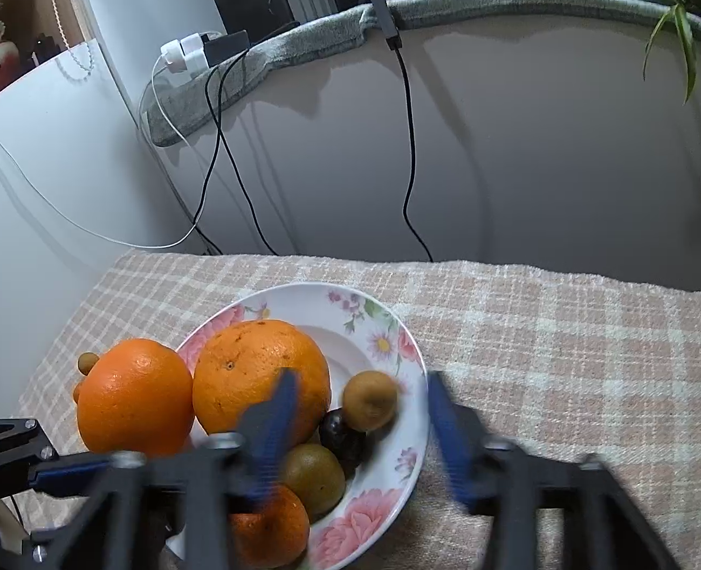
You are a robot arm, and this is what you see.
> What's the z-distance of the surface at (350, 546) from the camera (meters)?
0.097
> Under 0.11 m from the camera, the dark fruit at (343, 433)? True or false?
false
> Depth estimate for the brown fruit at (370, 401), please. I need it in meters.
0.134
> Depth-wise, which is further back, the white floral plate at (383, 331) or the surface at (531, 524)?
white floral plate at (383, 331)
> Is the surface at (360, 323) less than 0.3 m away from where the picture was taken? True or false?
true
> Depth to the surface at (256, 493), please. I need it in meters.
0.061
> I want to know how far the surface at (412, 293) is from the camera. I need it in meters.
0.226
> What's the camera's distance to the surface at (450, 373) (meters)?
0.173
